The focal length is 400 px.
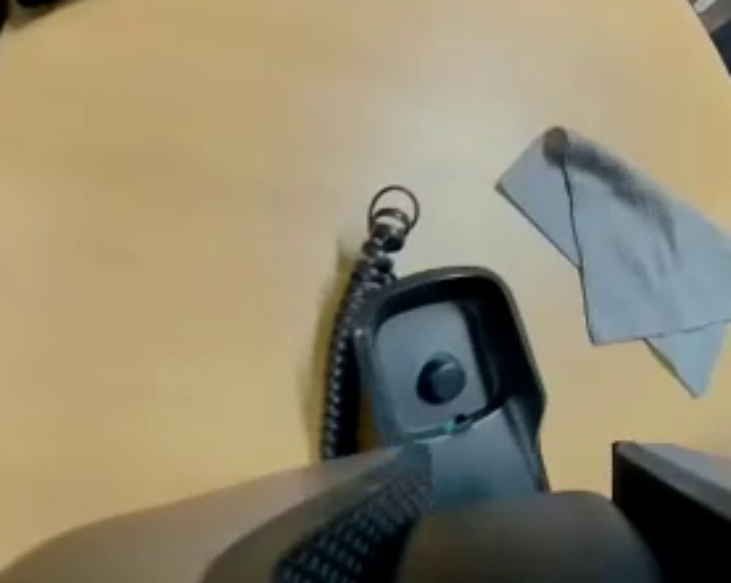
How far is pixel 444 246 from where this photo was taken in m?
0.225

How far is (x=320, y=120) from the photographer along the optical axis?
22.5 centimetres

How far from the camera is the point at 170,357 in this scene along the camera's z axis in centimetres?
19.7

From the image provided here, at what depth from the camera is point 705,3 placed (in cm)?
154.5

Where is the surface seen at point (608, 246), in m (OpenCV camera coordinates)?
(0.168, -0.031, 0.241)

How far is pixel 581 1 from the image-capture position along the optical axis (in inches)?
11.20

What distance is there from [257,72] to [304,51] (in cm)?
3.2

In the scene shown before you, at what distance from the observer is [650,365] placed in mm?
232

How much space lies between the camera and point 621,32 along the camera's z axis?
28.9cm

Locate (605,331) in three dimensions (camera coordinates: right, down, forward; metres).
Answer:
(0.157, 0.029, 0.231)

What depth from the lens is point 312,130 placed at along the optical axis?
8.79 inches

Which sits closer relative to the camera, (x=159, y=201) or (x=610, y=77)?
(x=159, y=201)

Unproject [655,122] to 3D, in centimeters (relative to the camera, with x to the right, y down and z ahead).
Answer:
(25.5, -15.9, 27.6)

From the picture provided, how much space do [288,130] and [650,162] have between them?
11.23 inches

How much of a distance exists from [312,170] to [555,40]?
0.235 m

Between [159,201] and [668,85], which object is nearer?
[159,201]

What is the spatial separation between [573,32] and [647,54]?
4.13 inches

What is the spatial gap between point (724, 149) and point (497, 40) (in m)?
0.290

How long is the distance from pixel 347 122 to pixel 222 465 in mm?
191

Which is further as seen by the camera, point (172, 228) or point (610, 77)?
point (610, 77)

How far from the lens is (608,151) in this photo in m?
0.253
